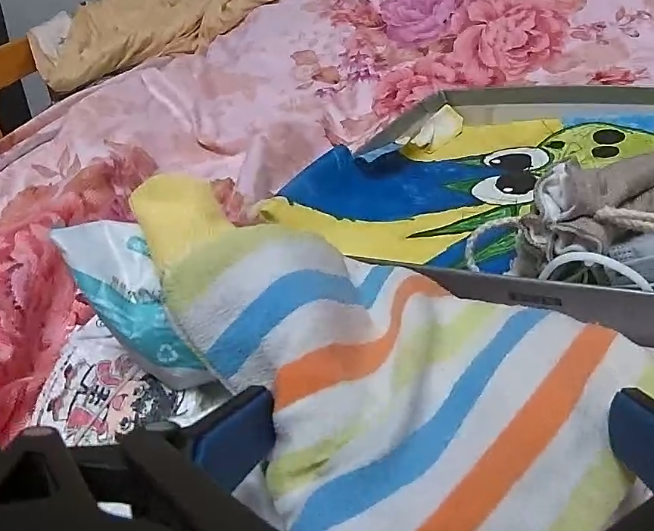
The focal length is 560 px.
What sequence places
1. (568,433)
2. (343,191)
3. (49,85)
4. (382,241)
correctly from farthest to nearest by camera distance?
1. (49,85)
2. (343,191)
3. (382,241)
4. (568,433)

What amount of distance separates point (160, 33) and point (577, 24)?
571 mm

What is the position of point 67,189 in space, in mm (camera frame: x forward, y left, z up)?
(360, 183, 51)

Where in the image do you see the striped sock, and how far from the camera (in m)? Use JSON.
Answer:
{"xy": [430, 417], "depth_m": 0.134}

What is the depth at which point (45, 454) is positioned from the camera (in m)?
0.076

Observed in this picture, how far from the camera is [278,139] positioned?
45.4 cm

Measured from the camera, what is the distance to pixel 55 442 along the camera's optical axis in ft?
0.269

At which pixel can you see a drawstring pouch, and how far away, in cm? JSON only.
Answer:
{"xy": [619, 190], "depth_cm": 21.7}

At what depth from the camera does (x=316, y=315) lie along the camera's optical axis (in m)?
0.152

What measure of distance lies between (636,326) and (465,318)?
0.078m

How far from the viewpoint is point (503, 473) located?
0.122m

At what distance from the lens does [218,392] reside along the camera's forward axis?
193 mm

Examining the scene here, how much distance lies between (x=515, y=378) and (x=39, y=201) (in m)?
0.343

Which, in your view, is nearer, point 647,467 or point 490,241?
point 647,467

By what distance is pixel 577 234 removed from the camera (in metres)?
0.210

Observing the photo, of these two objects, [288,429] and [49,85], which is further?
[49,85]

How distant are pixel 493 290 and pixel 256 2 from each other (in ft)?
2.249

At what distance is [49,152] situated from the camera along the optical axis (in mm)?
428

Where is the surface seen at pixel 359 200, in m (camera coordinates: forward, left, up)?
(0.379, -0.021, 0.044)

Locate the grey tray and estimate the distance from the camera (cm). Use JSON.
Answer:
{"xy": [649, 315], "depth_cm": 18.5}
